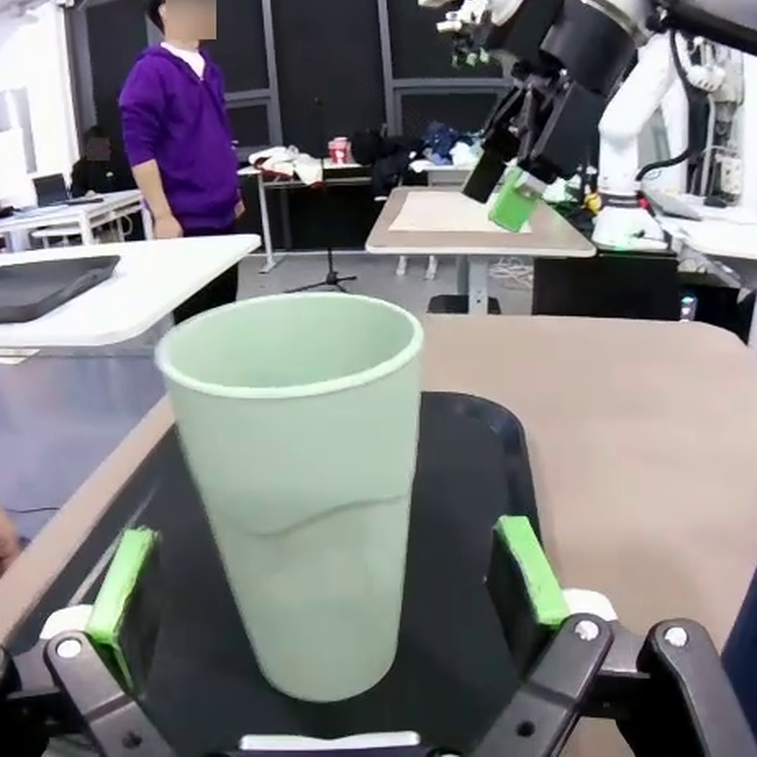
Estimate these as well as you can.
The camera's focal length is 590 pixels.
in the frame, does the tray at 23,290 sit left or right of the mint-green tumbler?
Left
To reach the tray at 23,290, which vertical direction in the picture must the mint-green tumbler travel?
Up
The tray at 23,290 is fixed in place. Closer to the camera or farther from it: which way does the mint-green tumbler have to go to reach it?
Farther
